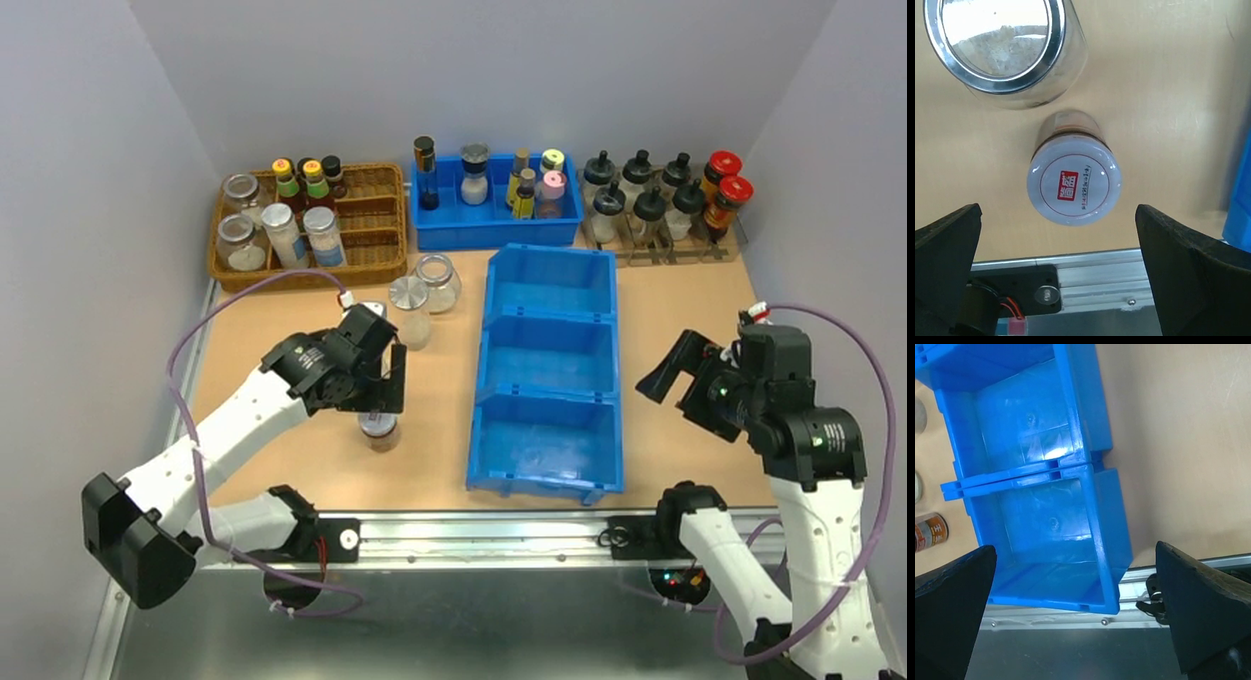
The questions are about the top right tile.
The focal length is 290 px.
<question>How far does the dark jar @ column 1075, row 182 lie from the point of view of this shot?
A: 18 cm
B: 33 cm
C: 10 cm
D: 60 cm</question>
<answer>A</answer>
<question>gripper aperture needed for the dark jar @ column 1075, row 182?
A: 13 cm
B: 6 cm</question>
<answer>B</answer>
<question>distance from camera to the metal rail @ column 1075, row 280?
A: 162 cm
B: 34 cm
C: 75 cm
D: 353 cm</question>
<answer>B</answer>
